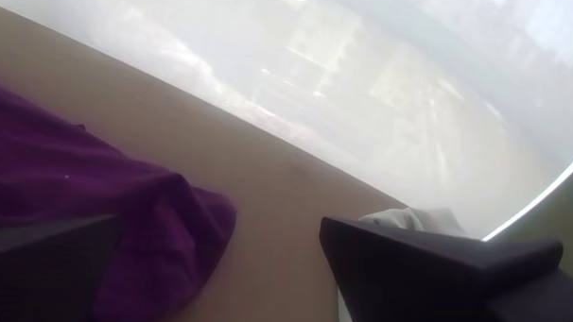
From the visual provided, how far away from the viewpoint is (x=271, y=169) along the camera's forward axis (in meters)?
0.41

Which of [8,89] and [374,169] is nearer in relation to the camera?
[8,89]

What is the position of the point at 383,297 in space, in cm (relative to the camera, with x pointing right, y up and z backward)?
(2.6, -3.4, -7.5)

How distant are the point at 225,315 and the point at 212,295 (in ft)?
0.08

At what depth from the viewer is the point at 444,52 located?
50.2 cm

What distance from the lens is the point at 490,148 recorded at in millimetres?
592

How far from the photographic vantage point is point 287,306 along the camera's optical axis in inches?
12.07

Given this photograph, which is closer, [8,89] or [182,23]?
[8,89]

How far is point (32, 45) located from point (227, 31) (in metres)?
0.37

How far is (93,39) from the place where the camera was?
2.250 ft

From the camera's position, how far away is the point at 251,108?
72.0cm

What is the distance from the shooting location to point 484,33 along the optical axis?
450 millimetres

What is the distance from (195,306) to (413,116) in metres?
0.53

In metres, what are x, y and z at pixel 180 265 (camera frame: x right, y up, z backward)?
(-0.092, -0.095, -0.269)

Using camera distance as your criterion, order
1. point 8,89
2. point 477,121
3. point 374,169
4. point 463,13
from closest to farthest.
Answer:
point 8,89
point 463,13
point 477,121
point 374,169

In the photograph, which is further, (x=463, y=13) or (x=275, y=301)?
(x=463, y=13)

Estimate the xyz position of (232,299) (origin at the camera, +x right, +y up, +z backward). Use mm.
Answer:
(-47, -133, -288)

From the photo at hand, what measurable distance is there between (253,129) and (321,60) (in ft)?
0.81

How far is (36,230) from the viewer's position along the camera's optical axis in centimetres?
5.6

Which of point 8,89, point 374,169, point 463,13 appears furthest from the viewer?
point 374,169

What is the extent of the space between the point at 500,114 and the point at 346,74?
32.9 cm

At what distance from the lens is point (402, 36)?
512 mm

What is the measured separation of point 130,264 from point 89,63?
0.31 meters
